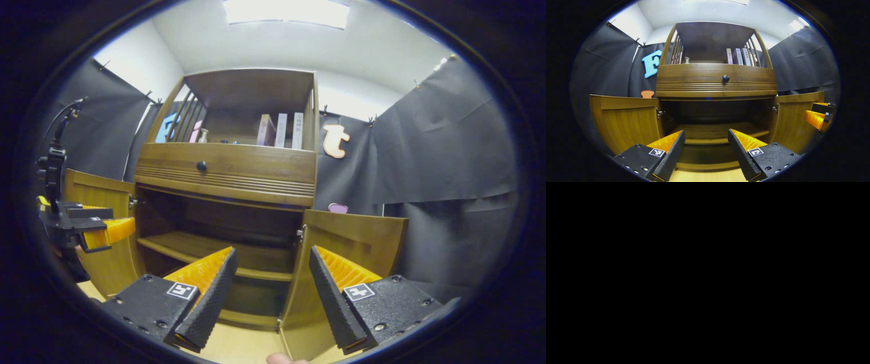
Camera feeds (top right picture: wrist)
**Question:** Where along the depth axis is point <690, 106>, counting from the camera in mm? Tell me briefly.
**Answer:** The z-distance from the camera to point <690, 106> is 592 mm.

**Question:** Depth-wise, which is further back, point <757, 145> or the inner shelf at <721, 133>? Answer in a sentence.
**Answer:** Of point <757, 145> and the inner shelf at <721, 133>, the more remote from the camera is the inner shelf at <721, 133>.

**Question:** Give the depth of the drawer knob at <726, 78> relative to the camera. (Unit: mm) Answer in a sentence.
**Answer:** From the lens, the drawer knob at <726, 78> is about 305 mm away.

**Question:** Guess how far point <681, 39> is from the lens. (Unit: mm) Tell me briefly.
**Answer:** Measured from the camera, point <681, 39> is 567 mm away.

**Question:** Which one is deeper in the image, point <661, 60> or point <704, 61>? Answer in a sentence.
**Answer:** Comparing point <704, 61> with point <661, 60>, the object at greater depth is point <704, 61>.

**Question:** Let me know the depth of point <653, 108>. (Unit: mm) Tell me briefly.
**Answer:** Along the camera's viewing axis, point <653, 108> is 256 mm out.

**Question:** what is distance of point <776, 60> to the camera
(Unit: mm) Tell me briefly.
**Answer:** The distance between the lens and point <776, 60> is 804 mm.

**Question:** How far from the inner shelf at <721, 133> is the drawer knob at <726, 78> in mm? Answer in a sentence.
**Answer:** As the crow flies, the drawer knob at <726, 78> to the inner shelf at <721, 133> is 302 mm.

